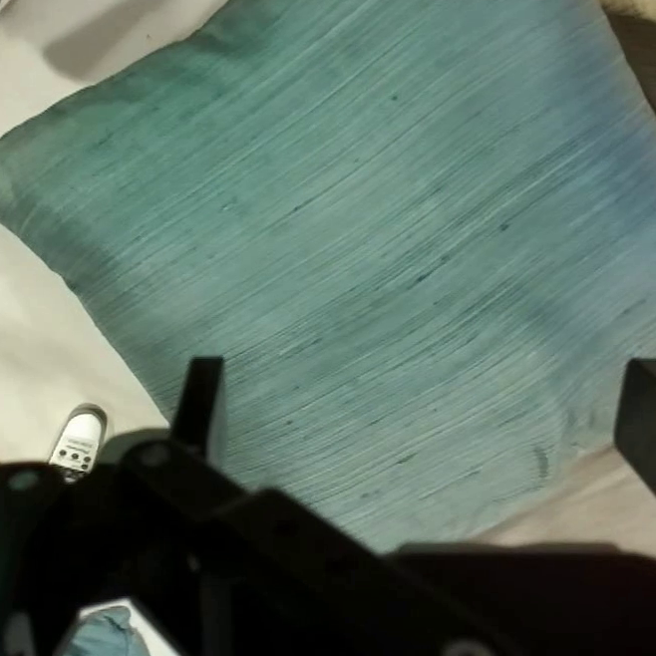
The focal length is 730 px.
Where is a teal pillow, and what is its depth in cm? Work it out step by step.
Pixel: (370, 197)
Edges: (229, 3), (527, 495)
Apparent span = √((527 - 229)² + (495 - 3)²) = 575 px
Physical span ≈ 30.8 cm
Depth = focal length × physical span / apparent span = 730 × 30.8 / 575 = 39.1 cm
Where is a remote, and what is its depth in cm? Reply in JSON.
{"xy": [82, 424], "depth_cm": 70.6}
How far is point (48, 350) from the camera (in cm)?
69.1
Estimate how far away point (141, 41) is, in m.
0.597
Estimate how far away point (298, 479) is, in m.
0.390
